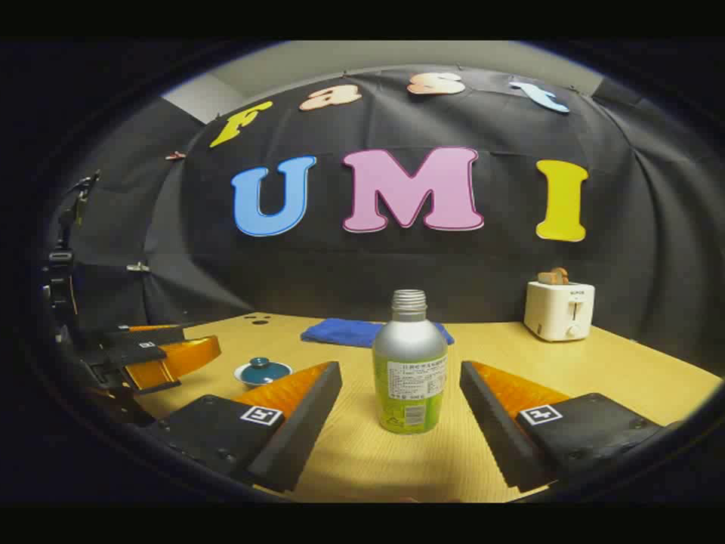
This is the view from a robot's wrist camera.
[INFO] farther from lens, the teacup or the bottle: teacup
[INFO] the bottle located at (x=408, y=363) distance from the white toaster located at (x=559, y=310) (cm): 43.6
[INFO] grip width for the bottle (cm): 6.4
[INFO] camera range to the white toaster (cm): 45.6
